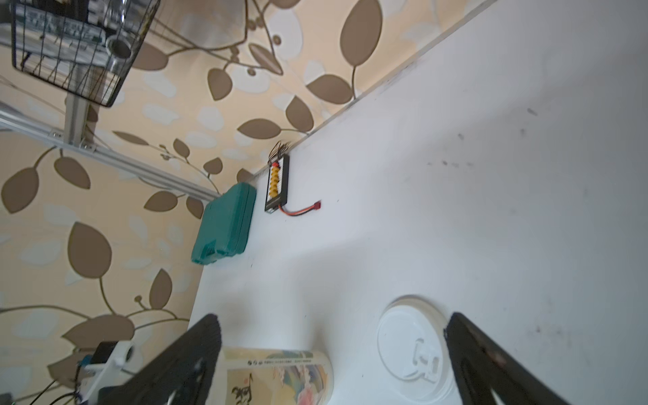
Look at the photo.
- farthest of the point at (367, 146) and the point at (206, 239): The point at (206, 239).
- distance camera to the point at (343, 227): 38.0 cm.
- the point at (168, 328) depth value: 71.4 cm.
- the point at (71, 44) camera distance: 31.0 cm.
